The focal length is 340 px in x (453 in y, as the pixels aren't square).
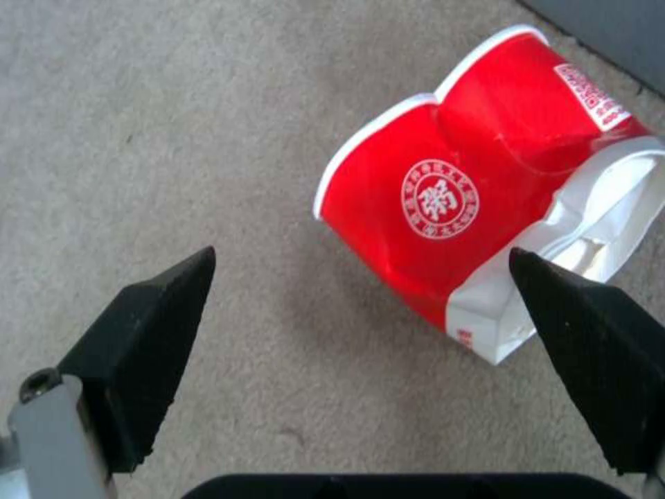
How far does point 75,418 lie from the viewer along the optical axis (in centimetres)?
6.2

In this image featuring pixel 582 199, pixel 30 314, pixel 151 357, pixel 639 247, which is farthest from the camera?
pixel 30 314

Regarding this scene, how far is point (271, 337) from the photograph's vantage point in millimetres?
216

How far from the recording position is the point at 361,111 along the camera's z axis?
0.817 ft

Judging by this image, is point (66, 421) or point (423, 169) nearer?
point (66, 421)

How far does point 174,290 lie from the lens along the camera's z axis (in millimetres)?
94

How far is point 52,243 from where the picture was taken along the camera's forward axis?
0.876ft

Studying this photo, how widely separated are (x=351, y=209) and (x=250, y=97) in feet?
0.463

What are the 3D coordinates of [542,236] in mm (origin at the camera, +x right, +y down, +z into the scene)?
(91, -4, 144)

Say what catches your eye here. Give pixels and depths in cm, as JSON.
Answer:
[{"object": "cup", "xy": [443, 201], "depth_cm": 16.8}]

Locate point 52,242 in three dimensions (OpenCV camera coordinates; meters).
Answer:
(-0.225, -0.005, 0.267)

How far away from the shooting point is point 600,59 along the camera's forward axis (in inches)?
8.08

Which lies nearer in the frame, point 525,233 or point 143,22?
point 525,233

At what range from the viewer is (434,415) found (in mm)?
187

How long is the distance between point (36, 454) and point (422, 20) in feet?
0.941

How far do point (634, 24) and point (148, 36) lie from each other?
14.09 inches

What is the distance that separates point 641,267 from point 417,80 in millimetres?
162

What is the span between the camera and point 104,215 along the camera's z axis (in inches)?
10.44
